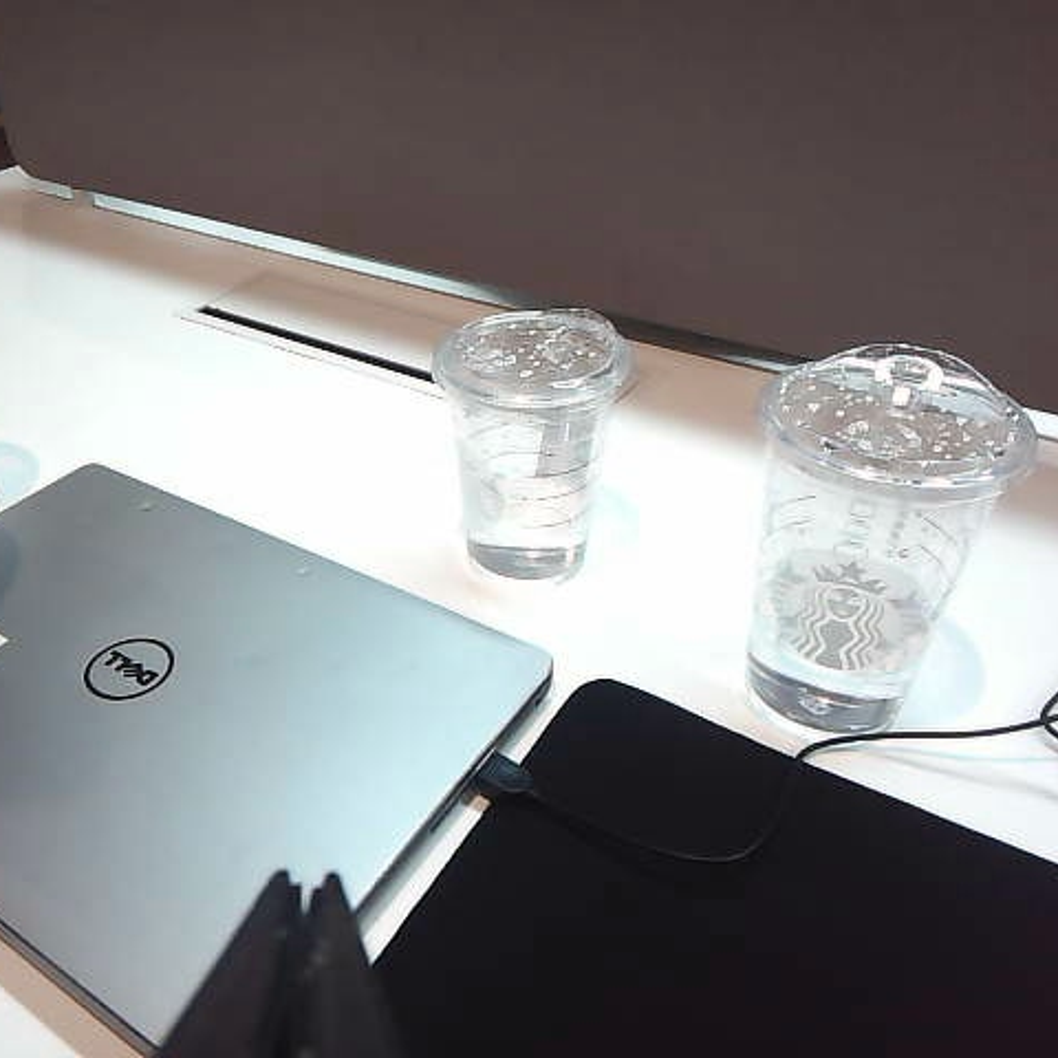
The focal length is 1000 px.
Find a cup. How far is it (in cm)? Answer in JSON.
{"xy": [893, 441], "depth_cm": 36.6}
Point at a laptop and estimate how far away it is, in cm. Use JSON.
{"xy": [120, 706], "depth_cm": 44.4}
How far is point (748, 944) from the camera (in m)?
0.36
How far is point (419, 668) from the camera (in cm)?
45.5
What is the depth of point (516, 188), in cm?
76.4
